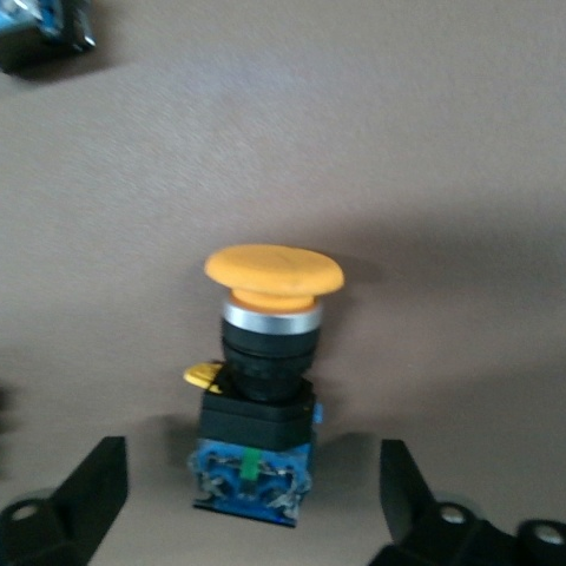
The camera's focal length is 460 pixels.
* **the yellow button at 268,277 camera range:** 12cm
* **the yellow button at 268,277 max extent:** 4cm
